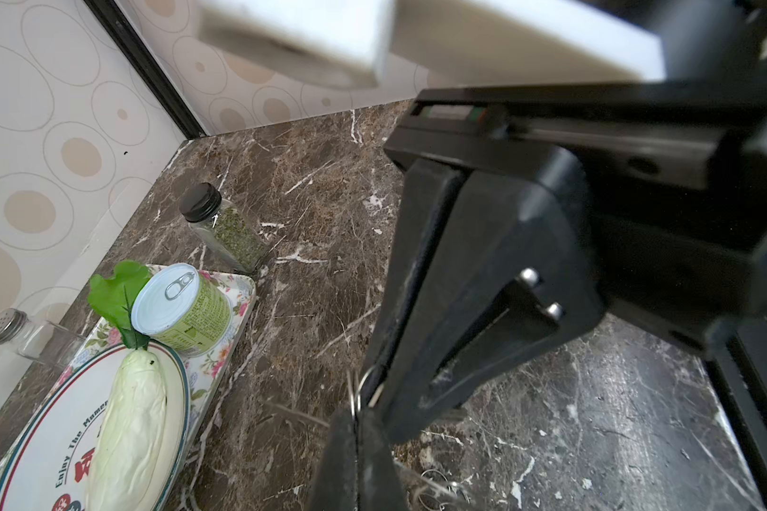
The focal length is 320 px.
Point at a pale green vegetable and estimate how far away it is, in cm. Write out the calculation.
Location: (126, 453)
Endpoints: (99, 434), (158, 450)
Size in the image = √((158 - 99)² + (450 - 434)²) = 61 px
Actual size ≈ 4.9 cm
Depth = focal length · actual size / size in the image = 320 · 4.9 / 61 = 25.7 cm
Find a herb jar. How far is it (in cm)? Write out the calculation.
Location: (223, 225)
Endpoints: (186, 191), (262, 262)
Size in the image = √((262 - 186)² + (262 - 191)²) = 104 px
Actual size ≈ 11.2 cm
Depth = focal length · actual size / size in the image = 320 · 11.2 / 104 = 34.5 cm
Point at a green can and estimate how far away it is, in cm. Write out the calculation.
Location: (182, 310)
Endpoints: (147, 282), (215, 344)
Size in the image = √((215 - 147)² + (344 - 282)²) = 92 px
Actual size ≈ 9.3 cm
Depth = focal length · actual size / size in the image = 320 · 9.3 / 92 = 32.3 cm
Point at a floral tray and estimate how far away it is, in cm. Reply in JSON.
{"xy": [204, 365], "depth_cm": 33.4}
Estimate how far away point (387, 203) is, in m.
0.395
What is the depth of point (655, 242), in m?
0.072
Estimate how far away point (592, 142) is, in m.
0.071
